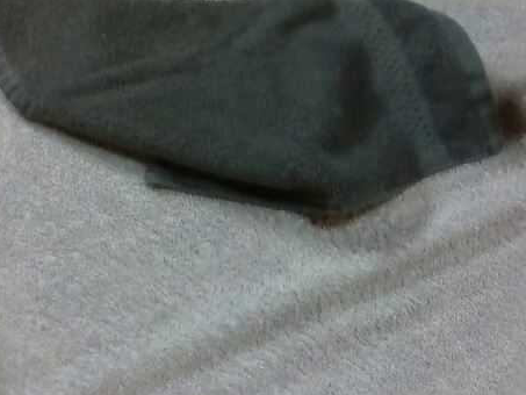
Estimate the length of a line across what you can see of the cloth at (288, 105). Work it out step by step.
Actual size ~ 29.4 cm
Edges: (15, 105), (495, 105)
Apparent size = 495 - 15 = 480 px
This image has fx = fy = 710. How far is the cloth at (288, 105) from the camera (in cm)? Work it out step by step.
Depth = focal length * actual size / apparent size = 710 * 29.4 / 480 = 43.5 cm
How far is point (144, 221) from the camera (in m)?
0.403
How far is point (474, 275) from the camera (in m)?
0.418
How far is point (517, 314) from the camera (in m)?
0.412
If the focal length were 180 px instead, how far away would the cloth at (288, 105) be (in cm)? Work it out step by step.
Depth = focal length * actual size / apparent size = 180 * 29.4 / 480 = 11.0 cm
